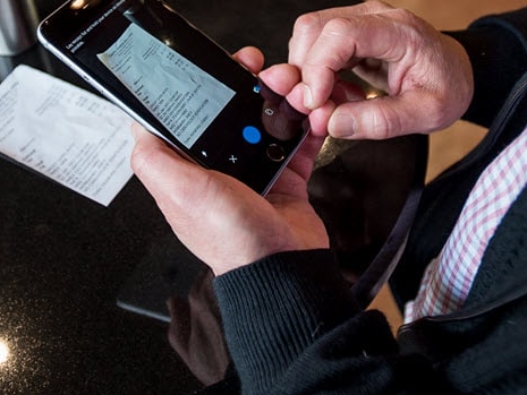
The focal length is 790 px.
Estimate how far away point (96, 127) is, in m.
0.588
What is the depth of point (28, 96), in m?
0.612
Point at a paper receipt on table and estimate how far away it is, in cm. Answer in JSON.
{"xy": [57, 131], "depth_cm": 58.6}
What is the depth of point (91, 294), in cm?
50.1
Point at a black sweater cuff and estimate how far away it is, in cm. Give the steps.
Position in the image: (279, 311)
Edges: (231, 359), (332, 256)
Size in the image = √((332 − 231)² + (359 − 256)²) = 144 px
True size ≈ 7.9 cm
Depth = focal length × true size / size in the image = 790 × 7.9 / 144 = 43.3 cm
